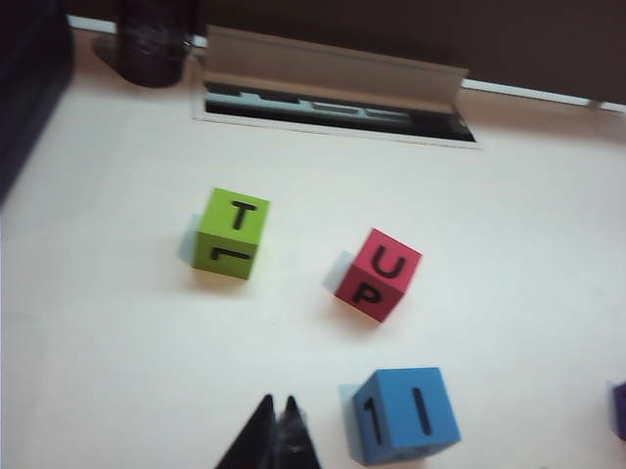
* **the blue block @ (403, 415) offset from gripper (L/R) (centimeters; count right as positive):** 6.2
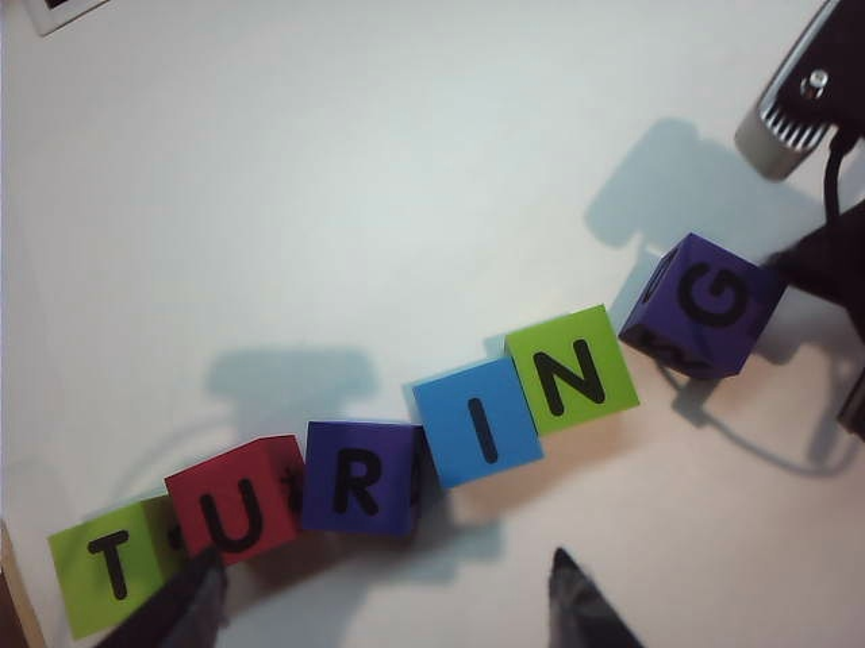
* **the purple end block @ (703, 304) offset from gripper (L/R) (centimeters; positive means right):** 12.7
